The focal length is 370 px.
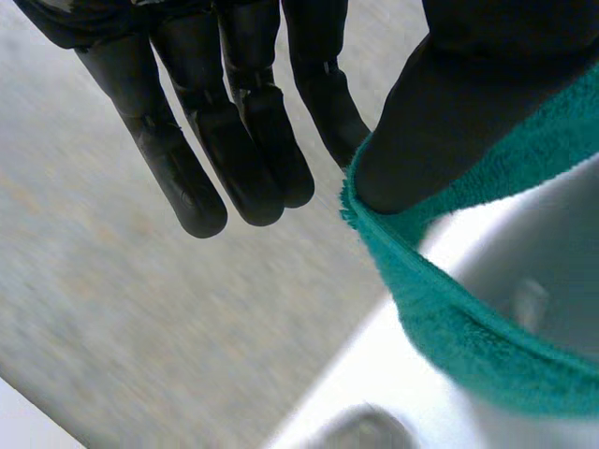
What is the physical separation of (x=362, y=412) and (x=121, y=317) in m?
0.424

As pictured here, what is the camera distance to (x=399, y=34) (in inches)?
27.83

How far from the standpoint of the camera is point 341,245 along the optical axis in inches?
26.07

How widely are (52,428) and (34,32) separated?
2.136 feet

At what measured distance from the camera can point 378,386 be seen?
456 mm

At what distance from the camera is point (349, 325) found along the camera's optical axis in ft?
2.144

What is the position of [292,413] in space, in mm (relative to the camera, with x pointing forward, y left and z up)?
(625, 14, -319)

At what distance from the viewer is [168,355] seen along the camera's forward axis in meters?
0.609

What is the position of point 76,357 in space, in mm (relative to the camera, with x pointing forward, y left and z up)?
(590, 363, -211)

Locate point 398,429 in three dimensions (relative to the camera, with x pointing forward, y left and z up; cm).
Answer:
(33.9, -9.1, -18.8)

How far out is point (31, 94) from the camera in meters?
0.611

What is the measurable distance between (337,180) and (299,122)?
12.7cm

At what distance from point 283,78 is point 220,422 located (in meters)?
0.613

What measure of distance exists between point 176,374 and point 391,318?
0.366 meters

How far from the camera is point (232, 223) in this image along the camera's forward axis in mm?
639

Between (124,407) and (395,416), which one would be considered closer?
(395,416)

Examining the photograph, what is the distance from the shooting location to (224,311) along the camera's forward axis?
2.055ft

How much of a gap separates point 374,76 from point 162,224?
475mm

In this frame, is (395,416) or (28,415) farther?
(28,415)

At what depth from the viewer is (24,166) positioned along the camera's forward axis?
0.601 meters

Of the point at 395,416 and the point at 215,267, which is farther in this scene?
the point at 215,267
